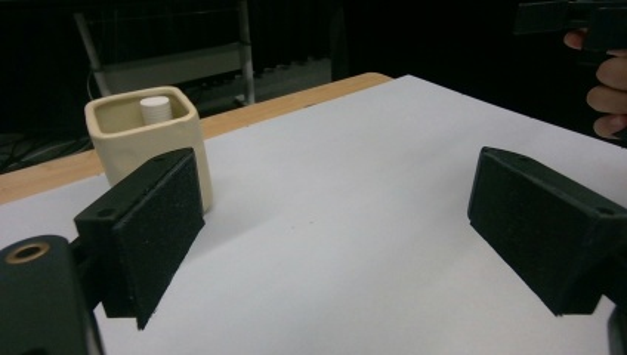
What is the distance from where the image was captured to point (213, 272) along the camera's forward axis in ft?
0.91

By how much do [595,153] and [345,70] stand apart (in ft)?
4.27

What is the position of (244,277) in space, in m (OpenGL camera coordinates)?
(-0.059, -0.085, -0.274)

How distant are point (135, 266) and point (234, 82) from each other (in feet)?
8.39

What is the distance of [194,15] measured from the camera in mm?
1985

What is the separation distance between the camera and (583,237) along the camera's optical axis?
0.07 m

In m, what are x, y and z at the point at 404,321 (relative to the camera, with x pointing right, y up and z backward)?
(0.069, -0.110, -0.245)

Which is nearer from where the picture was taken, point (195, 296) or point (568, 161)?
point (195, 296)

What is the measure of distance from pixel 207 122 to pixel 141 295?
497mm

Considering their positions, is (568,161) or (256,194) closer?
(256,194)

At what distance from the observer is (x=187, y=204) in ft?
0.29

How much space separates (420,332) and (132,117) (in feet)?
1.03

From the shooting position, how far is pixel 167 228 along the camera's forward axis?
7.9cm

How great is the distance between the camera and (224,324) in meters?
0.24

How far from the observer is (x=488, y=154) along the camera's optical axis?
0.09 metres

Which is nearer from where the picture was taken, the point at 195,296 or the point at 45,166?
the point at 195,296

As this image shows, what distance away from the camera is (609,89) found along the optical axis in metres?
0.27

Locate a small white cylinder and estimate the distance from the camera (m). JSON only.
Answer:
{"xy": [156, 110], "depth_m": 0.295}
